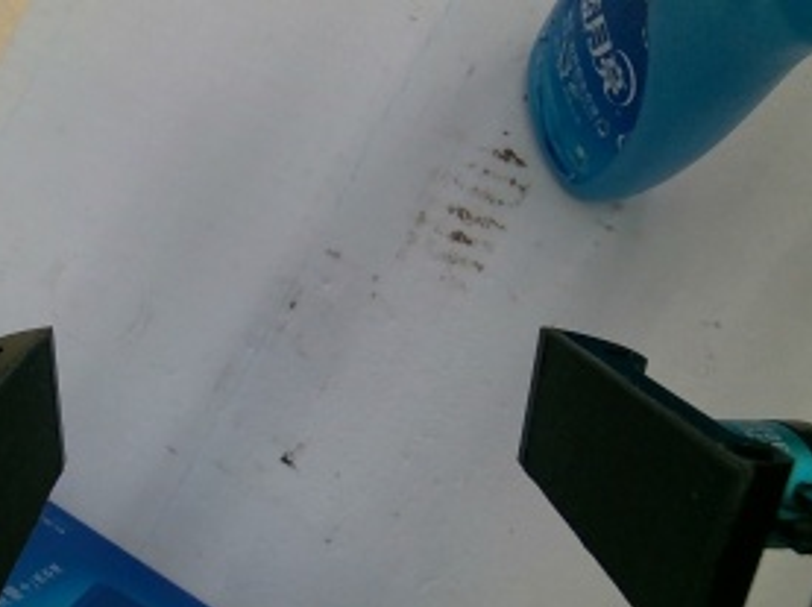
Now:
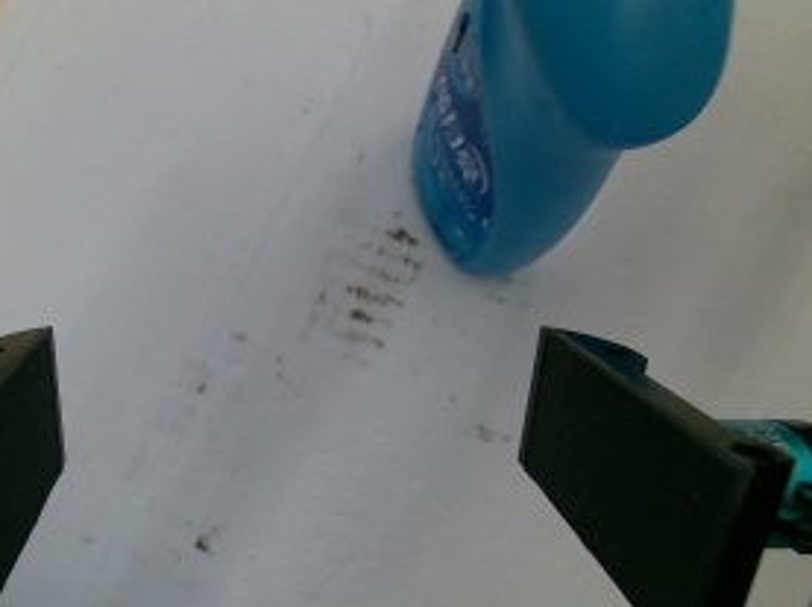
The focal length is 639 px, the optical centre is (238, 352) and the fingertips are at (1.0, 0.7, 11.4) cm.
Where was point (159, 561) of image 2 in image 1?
[243, 473]
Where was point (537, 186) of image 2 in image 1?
[696, 95]
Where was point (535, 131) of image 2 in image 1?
[719, 27]
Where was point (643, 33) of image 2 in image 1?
out of view
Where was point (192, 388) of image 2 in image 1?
[282, 304]
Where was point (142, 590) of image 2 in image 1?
[225, 501]
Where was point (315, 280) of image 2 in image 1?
[415, 198]
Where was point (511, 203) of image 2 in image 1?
[657, 116]
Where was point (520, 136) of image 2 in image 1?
[695, 35]
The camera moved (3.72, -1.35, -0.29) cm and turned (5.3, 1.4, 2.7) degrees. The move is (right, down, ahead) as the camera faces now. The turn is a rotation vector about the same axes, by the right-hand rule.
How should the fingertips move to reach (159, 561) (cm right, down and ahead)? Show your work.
In image 1: (243, 473)
Lens distortion: small
With the camera's turn undone = (243, 473) rotated by (-5.3, -1.4, -2.7) degrees = (235, 535)
Parallax in x = 235 - 159 = 76 px
Pixels from centre = 235 - 238 = -3 px
Depth = (focal length × move right - pixels from centre × move ahead) / parallax = (639 × 3.72 - (-3) × (-0.29)) / 76 = (2377.08 - 0.87) / 76 = 2376.21 / 76 = 31.3 cm
Right of the camera = (x - centre x) × depth / focal length = (159 - 238) × 31.3 / 639 = -3.9 cm
Down from the camera = (y - centre y) × depth / focal length = (561 - 352) × 31.3 / 639 = 10.2 cm
Offset = (right, down, depth) - fingertips = (-3.9, 10.2, 31.3) - (1.0, 0.7, 11.4) = (-4.9, 9.5, 19.9) cm
Would the fingertips close on that exact spot? no
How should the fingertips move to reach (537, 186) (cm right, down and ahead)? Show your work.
In image 1: (696, 95)
Lens distortion: small
With the camera's turn undone = (696, 95) rotated by (-5.3, -1.4, -2.7) degrees = (648, 145)
Parallax in x = 648 - 537 = 111 px
Pixels from centre = 648 - 238 = 410 px
Depth = (focal length × move right - pixels from centre × move ahead) / parallax = (639 × 3.72 - 410 × (-0.29)) / 111 = (2377.08 - (-118.9)) / 111 = 2495.98 / 111 = 22.5 cm
Right of the camera = (x - centre x) × depth / focal length = (537 - 238) × 22.5 / 639 = 10.5 cm
Down from the camera = (y - centre y) × depth / focal length = (186 - 352) × 22.5 / 639 = -5.8 cm
Offset = (right, down, depth) - fingertips = (10.5, -5.8, 22.5) - (1.0, 0.7, 11.4) = (9.5, -6.5, 11.1) cm
Would the fingertips close on that exact spot? no
